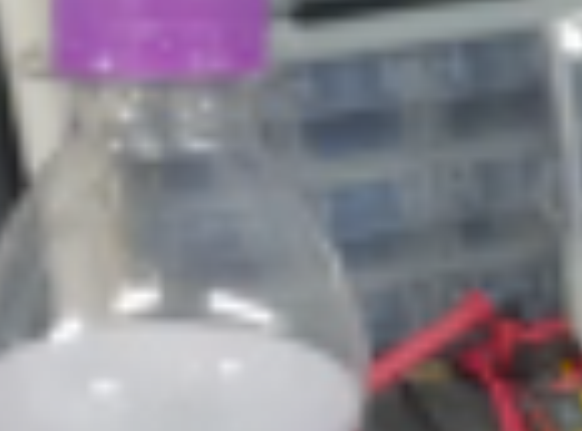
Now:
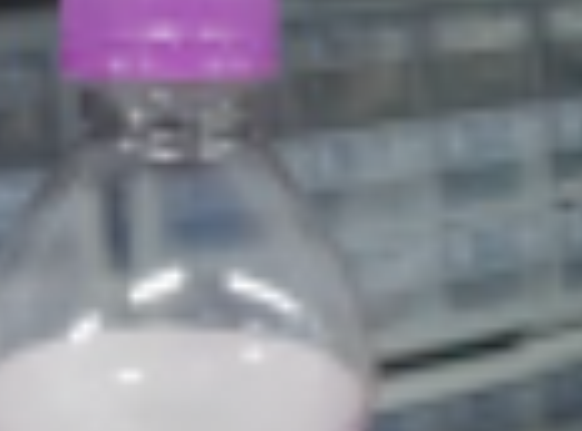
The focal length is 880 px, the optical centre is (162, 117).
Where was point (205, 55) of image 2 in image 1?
moved
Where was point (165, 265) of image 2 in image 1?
moved
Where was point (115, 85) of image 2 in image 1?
moved
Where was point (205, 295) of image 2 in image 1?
moved
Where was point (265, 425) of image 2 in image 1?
moved
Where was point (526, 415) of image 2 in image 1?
out of view
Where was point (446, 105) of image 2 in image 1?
out of view
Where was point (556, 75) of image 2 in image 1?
out of view
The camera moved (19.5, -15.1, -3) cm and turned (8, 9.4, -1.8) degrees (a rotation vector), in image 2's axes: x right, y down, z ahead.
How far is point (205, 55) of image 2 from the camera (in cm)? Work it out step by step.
Same point in image 1: it moved, so can't triangulate
Estimated depth ≈ 10.2 cm
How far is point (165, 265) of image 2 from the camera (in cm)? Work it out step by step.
Same point in image 1: it moved, so can't triangulate
Estimated depth ≈ 10.0 cm
